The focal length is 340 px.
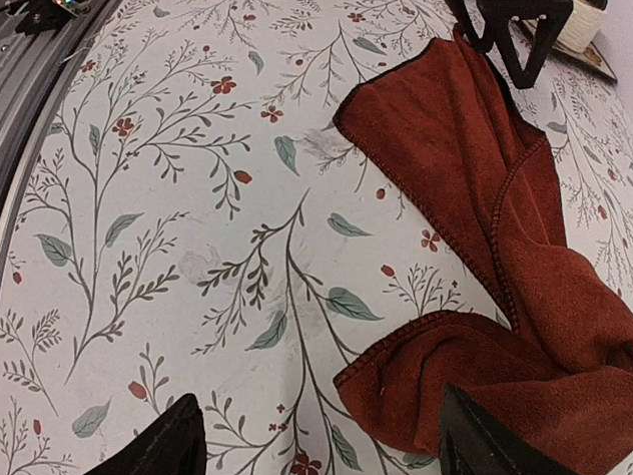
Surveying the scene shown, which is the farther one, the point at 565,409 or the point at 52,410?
the point at 52,410

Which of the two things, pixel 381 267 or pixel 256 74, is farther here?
pixel 256 74

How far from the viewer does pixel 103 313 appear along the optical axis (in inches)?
6.06

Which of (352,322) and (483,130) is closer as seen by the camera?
(352,322)

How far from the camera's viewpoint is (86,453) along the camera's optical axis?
12.3 cm

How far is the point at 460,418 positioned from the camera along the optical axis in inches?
3.05

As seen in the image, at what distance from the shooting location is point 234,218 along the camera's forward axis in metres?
0.187

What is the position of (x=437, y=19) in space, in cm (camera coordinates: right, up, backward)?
(13.7, 24.8, -31.8)

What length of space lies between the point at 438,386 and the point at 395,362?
2.5cm

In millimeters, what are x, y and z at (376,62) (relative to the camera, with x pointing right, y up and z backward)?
(50, 148, -261)

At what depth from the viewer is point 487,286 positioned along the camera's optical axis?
192 millimetres

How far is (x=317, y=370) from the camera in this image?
0.162 metres

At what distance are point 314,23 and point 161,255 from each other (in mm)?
244

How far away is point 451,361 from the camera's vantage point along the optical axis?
5.93 inches

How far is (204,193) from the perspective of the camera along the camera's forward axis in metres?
0.189

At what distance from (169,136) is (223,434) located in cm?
17.8

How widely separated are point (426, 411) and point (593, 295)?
0.373ft

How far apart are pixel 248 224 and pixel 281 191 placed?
0.028 meters

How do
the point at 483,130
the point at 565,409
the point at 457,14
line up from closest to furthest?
the point at 565,409, the point at 483,130, the point at 457,14

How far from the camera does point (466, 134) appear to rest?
0.225m

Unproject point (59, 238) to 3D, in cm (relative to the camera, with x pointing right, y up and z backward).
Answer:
(-15.3, 0.0, -16.4)

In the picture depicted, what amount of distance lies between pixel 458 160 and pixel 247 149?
145 millimetres

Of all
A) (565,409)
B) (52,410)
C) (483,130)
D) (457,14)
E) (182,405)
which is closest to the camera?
(182,405)
